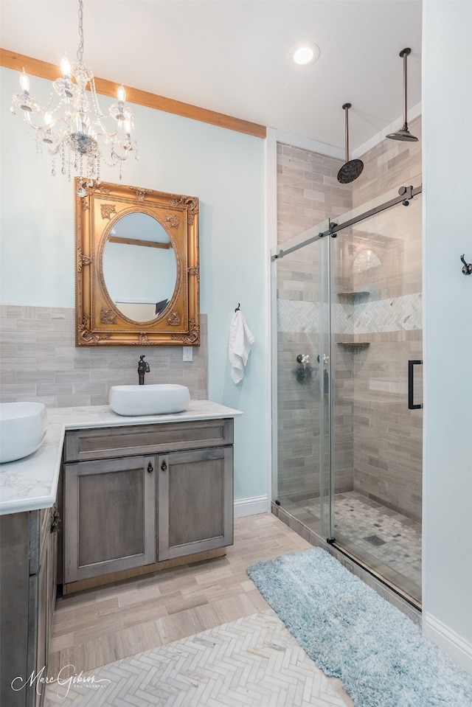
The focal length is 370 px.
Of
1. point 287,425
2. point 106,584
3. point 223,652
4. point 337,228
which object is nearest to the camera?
point 223,652

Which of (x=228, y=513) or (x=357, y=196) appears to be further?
(x=357, y=196)

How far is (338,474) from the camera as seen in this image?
7.60 ft

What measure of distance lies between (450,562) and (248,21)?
2.67 m

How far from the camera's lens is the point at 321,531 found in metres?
2.28

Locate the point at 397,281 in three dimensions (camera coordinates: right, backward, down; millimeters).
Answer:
(921, -2102, -409)

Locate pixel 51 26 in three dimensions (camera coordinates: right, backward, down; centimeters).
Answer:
(-96, -191, -169)

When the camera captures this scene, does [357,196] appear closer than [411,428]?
No

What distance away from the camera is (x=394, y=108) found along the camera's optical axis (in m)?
2.57

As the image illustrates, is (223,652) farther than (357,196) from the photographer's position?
No

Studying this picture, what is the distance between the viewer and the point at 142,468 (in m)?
1.88

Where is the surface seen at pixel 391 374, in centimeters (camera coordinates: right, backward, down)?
(91, -215, 13)

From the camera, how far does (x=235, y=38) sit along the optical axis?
6.53ft

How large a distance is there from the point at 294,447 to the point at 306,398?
398mm

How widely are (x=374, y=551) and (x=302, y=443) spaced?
77 cm

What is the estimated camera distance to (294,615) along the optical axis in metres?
1.64

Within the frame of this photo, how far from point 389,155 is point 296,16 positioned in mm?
1265

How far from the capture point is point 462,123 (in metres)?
1.38

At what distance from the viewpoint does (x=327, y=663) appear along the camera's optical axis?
1.38m

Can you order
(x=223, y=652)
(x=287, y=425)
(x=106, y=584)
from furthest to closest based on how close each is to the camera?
(x=287, y=425)
(x=106, y=584)
(x=223, y=652)

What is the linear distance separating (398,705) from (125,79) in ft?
10.8

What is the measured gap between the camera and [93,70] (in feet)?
7.27

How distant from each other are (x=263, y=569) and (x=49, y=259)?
2.13 metres
